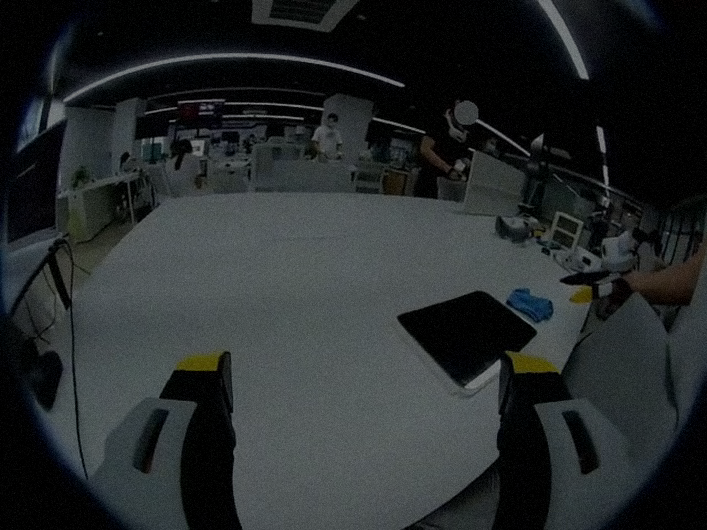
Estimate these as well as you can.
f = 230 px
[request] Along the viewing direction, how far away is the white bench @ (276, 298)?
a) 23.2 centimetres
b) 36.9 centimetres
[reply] b) 36.9 centimetres
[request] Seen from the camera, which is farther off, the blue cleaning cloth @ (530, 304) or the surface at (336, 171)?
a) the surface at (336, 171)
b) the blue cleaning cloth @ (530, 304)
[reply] a) the surface at (336, 171)
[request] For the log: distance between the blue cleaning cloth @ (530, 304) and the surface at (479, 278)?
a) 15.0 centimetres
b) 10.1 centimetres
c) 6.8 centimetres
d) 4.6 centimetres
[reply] a) 15.0 centimetres
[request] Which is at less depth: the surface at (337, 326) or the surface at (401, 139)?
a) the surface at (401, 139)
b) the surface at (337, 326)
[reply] b) the surface at (337, 326)
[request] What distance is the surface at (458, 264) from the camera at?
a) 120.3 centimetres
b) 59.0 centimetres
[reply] b) 59.0 centimetres
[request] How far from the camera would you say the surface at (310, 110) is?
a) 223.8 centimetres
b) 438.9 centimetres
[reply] b) 438.9 centimetres
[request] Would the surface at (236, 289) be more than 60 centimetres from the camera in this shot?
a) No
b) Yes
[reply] a) No
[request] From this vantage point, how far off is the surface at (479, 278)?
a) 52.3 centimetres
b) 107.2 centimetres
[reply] a) 52.3 centimetres
